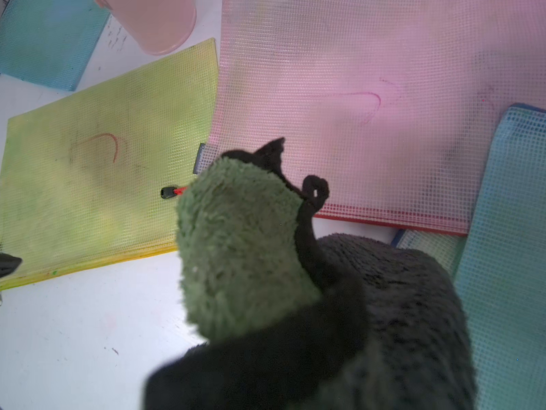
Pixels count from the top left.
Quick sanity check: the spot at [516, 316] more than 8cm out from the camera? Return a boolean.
True
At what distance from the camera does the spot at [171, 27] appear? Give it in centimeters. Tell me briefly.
27.5cm, roughly.
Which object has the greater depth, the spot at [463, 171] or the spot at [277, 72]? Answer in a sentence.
The spot at [277, 72], it's more distant.
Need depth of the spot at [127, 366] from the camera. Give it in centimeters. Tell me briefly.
Around 22.8cm.
